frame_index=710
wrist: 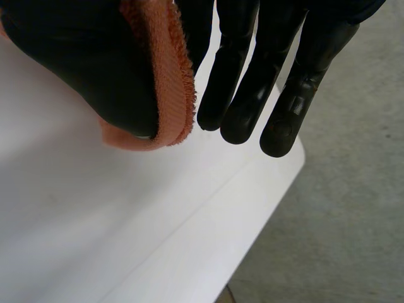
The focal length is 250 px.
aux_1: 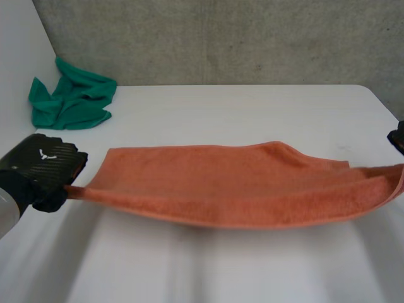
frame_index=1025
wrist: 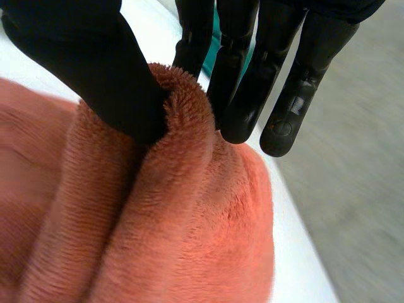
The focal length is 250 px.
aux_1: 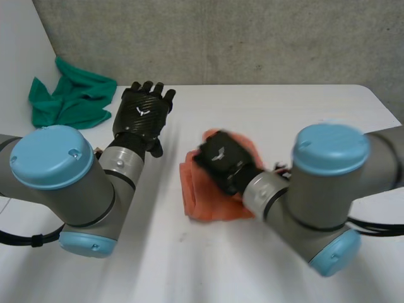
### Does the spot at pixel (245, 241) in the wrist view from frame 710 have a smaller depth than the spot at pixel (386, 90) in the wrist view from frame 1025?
Yes.

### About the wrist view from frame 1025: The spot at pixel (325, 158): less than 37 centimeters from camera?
No.

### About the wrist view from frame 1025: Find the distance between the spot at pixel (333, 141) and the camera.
63.0 centimeters.

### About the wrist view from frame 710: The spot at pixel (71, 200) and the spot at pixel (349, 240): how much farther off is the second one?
51.8 centimeters.

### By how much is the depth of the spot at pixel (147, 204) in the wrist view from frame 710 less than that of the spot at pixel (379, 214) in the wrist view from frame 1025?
19.9 centimeters.

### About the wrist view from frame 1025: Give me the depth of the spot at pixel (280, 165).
70.3 centimeters.

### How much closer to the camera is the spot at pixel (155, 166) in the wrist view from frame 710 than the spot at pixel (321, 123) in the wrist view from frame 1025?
30.9 centimeters.

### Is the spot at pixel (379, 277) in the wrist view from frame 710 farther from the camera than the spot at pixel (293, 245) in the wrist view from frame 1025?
Yes.

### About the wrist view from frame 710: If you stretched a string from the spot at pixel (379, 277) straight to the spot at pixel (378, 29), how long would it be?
72.5 centimeters.

